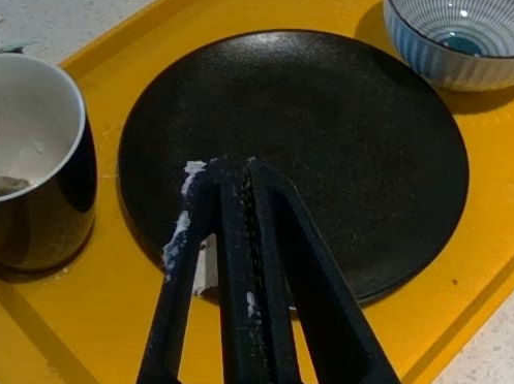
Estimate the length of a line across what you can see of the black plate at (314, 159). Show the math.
True size ≈ 20.3 cm
Edges: (127, 120), (466, 192)
Size in the image = √((466 − 127)² + (192 − 120)²) = 347 px
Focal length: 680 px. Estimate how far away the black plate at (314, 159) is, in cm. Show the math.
Distance = focal length × true size / size in the image = 680 × 20.3 / 347 = 39.8 cm
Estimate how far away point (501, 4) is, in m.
0.444
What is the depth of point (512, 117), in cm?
42.7
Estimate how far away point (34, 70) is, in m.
0.335
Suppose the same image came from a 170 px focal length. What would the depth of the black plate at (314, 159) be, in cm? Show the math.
Distance = focal length × true size / size in the image = 170 × 20.3 / 347 = 9.9 cm
